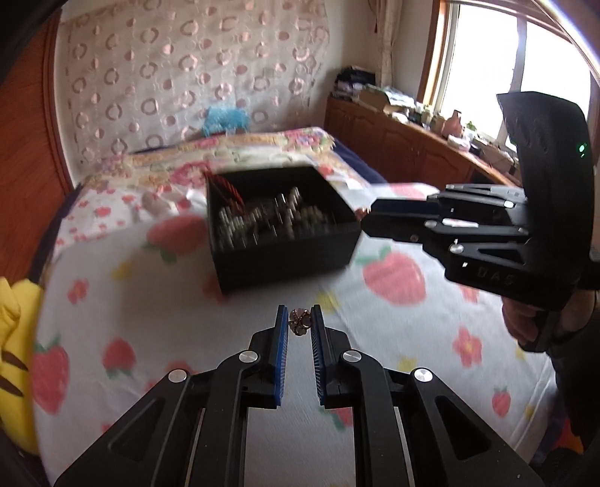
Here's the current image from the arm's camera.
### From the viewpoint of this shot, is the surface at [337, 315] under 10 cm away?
No

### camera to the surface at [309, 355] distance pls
16.5 cm

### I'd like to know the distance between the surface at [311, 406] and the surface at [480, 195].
20.4 cm

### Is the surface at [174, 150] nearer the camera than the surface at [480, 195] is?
No

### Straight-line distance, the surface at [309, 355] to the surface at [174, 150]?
131.3 cm

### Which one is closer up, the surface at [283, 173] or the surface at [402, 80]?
The surface at [283, 173]

